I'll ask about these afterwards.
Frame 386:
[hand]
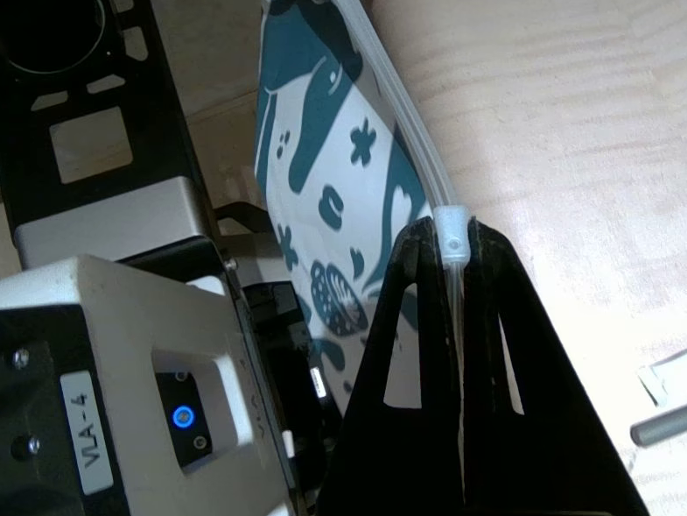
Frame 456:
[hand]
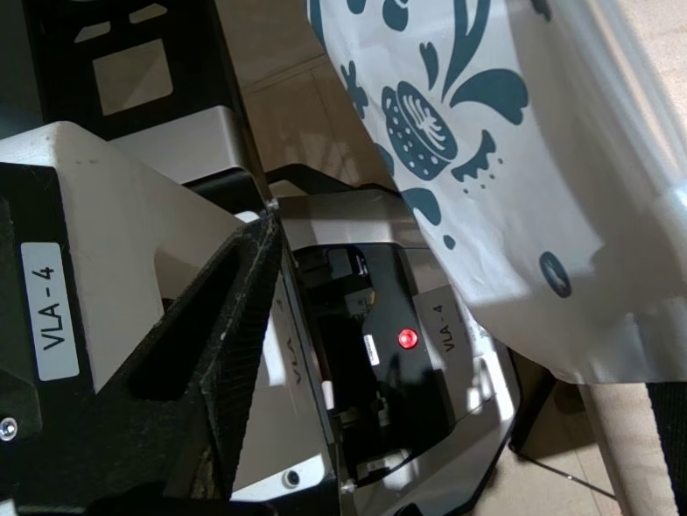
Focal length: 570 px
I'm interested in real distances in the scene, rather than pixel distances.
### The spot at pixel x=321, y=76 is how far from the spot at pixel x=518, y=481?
83.8cm

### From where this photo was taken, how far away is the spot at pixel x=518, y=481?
90.8cm

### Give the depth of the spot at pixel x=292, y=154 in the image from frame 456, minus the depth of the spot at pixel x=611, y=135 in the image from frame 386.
84.3cm

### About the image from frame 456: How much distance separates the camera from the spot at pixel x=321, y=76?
114.6cm

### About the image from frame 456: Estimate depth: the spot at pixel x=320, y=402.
40.6cm

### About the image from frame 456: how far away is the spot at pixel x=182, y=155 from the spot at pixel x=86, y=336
27.8cm

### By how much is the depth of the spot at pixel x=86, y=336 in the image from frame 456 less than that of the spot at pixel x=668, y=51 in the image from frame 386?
12.3cm

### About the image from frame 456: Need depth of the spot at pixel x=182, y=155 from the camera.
43.1cm

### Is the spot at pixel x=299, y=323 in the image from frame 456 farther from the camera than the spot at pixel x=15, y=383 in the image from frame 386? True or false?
True

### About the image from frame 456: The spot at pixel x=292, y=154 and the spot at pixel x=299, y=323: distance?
76.4cm

